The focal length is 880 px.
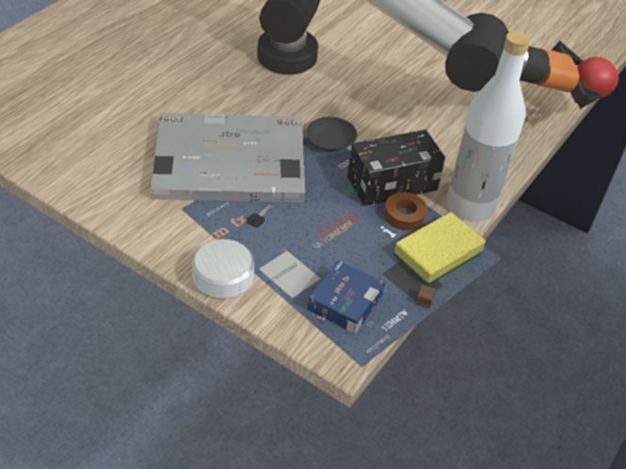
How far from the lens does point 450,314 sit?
7.370ft

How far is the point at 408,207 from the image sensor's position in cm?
133.3

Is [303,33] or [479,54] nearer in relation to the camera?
[479,54]

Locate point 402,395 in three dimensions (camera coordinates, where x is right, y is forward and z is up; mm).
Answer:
(211, 2066, -377)

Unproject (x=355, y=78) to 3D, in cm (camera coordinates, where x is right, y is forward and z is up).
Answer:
(7.5, 155.8, 27.7)

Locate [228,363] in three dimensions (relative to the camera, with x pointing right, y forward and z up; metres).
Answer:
(-0.202, 2.089, -0.309)

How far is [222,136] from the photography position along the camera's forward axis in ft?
4.556

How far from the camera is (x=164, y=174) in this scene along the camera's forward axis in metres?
1.318

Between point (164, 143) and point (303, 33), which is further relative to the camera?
point (303, 33)

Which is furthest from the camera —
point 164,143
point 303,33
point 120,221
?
point 303,33

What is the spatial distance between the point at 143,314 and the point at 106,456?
1.299 ft

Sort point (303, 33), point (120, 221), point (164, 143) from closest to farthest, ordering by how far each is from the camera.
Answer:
point (120, 221)
point (164, 143)
point (303, 33)

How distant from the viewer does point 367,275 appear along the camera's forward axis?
1200 mm

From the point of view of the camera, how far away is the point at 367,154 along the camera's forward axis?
1309mm

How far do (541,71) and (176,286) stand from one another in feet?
2.135

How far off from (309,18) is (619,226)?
1.390 m

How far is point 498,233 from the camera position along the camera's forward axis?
246.1 cm

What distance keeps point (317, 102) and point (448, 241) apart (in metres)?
0.388

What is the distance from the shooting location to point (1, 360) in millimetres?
2044

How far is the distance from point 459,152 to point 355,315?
302mm

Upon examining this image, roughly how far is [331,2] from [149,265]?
29.91 inches

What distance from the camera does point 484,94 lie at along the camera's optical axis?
1.195m
